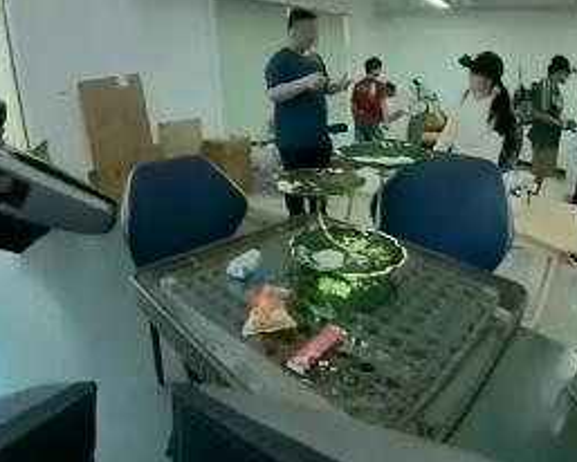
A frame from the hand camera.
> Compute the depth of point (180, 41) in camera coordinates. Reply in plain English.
It's about 3.613 m away.
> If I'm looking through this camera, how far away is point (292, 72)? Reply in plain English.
Maybe 2.319 m.
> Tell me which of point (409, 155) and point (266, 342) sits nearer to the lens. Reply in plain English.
Closer: point (266, 342)
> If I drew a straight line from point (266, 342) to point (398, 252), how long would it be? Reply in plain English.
Close to 0.381 m.
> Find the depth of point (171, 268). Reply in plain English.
0.748 m.
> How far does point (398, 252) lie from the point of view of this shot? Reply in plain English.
It's 0.797 m away.
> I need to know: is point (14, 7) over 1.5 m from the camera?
Yes.
